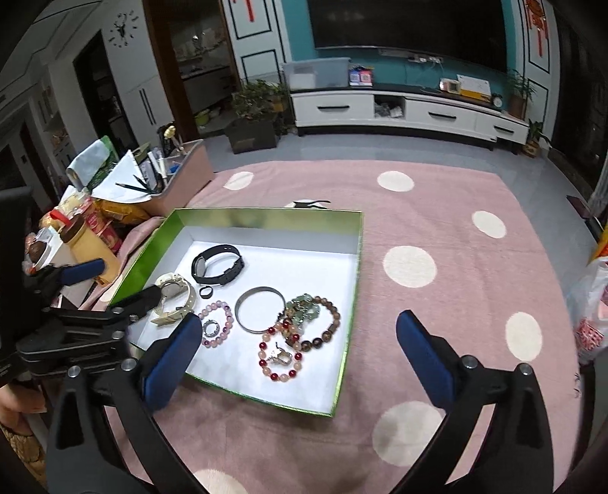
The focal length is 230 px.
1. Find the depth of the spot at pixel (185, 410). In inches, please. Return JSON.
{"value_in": 7.3}
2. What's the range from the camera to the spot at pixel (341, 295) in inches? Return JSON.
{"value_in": 10.4}
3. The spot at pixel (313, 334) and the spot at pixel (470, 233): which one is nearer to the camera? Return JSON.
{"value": "spot at pixel (313, 334)"}
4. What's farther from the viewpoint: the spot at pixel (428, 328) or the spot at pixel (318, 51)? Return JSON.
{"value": "spot at pixel (318, 51)"}
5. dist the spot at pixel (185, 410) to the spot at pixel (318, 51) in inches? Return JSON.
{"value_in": 84.0}
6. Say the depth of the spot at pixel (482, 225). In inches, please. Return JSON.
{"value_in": 11.8}
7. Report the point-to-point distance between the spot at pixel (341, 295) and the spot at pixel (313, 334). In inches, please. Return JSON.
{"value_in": 2.3}
